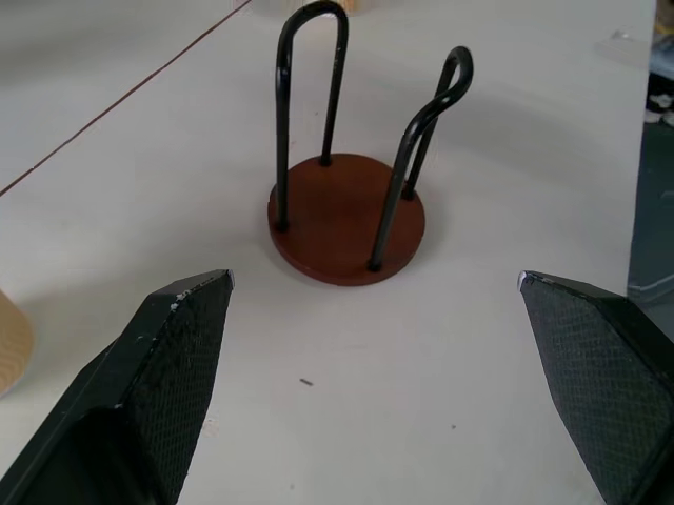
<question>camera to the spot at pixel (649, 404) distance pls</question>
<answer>6.1 centimeters</answer>
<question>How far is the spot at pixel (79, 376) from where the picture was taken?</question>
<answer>6.4 centimeters</answer>
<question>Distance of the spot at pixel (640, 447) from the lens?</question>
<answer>6.3 centimeters</answer>
